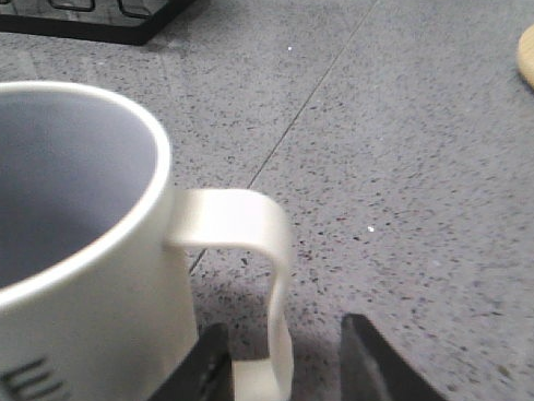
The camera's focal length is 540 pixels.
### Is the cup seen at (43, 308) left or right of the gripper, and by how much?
That's 4 cm to the left.

